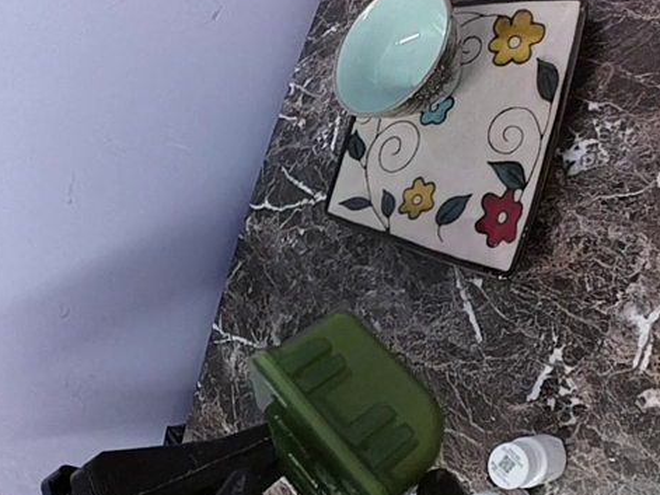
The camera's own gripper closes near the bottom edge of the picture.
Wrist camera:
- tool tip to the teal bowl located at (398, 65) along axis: 0.336m.
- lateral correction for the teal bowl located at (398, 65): Right.
